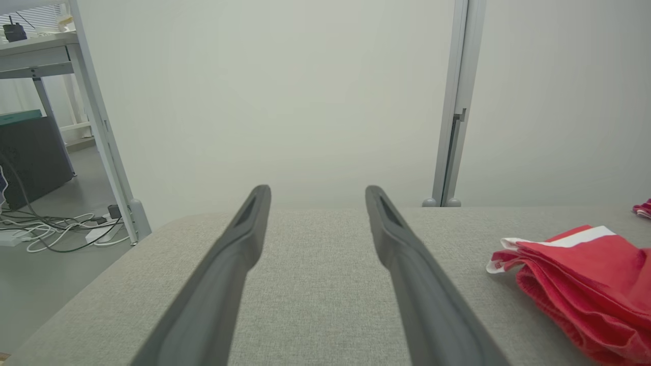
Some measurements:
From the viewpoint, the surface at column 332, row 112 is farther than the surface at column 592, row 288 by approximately 51 centimetres.
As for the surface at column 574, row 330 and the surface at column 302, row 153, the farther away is the surface at column 302, row 153.
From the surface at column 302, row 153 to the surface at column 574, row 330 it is 64 centimetres.
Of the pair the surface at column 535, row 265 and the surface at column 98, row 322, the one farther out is the surface at column 98, row 322.
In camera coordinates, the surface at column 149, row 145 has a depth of 76 centimetres.
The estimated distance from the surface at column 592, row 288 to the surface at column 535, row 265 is 4 centimetres.
